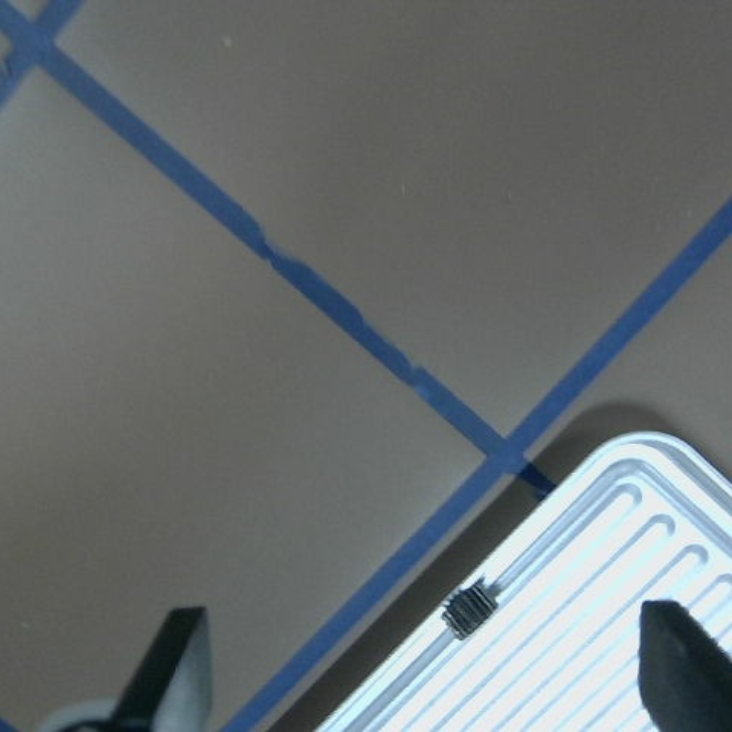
The arm's lateral step to align the jaws with the ribbed metal tray at (644, 525) is 4 inches to the right.
The gripper's remaining advance to be level with the ribbed metal tray at (644, 525) is 4 inches.
